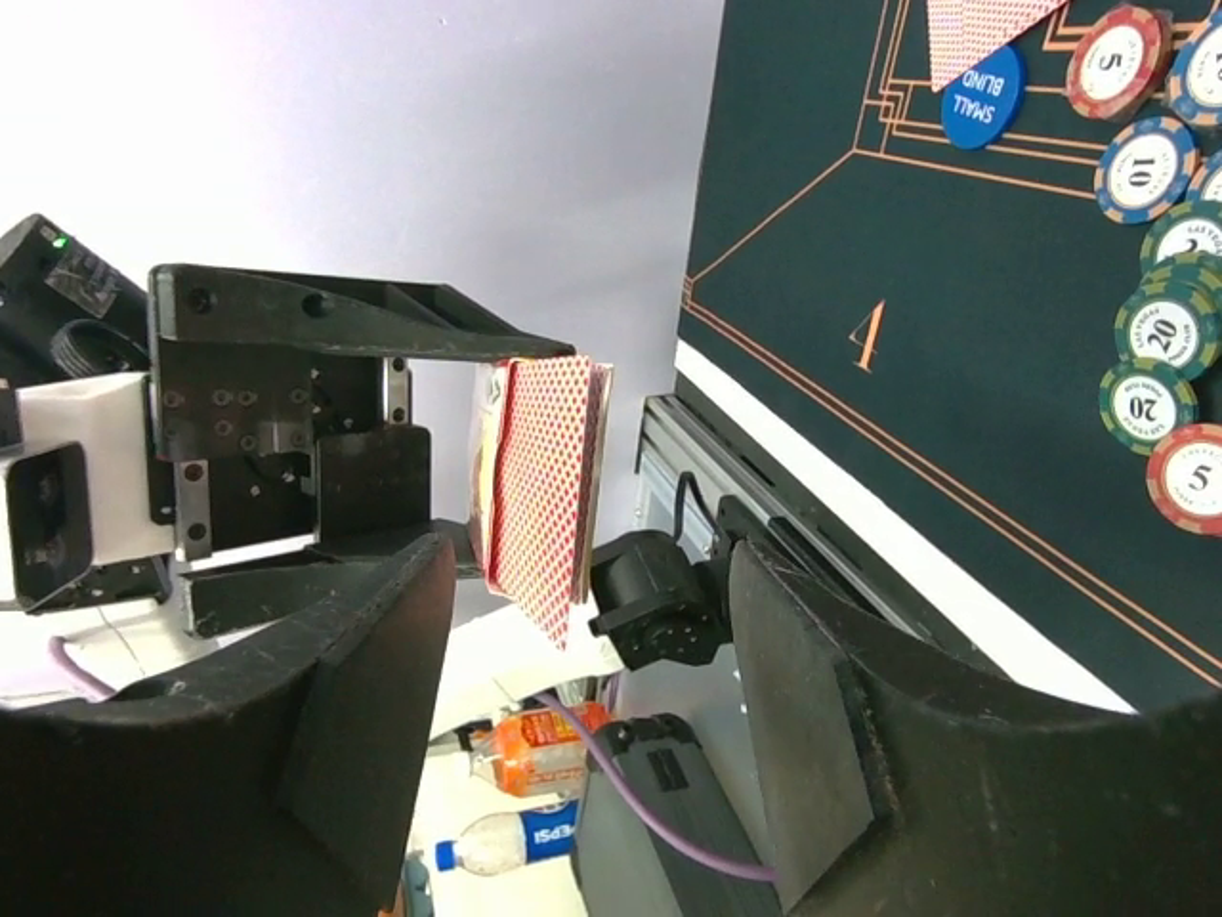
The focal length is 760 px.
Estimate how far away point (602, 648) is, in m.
0.51
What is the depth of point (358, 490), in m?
0.26
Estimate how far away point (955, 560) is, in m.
0.41
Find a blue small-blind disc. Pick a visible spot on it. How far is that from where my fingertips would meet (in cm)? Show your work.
Where the fingertips would meet: pixel (591, 550), depth ≈ 14.9 cm
Blue small-blind disc: pixel (982, 104), depth ≈ 36.5 cm
Ahead = object depth - fingertip depth = 36.5 - 14.9 = 21.6 cm
Right of the fingertips ≈ 18.7 cm
Down from the fingertips ≈ -19.1 cm
Distance = sqrt(ahead^2 + right^2 + down^2) = sqrt(21.6^2 + 18.7^2 + (-19.1)^2) = 34.4 cm
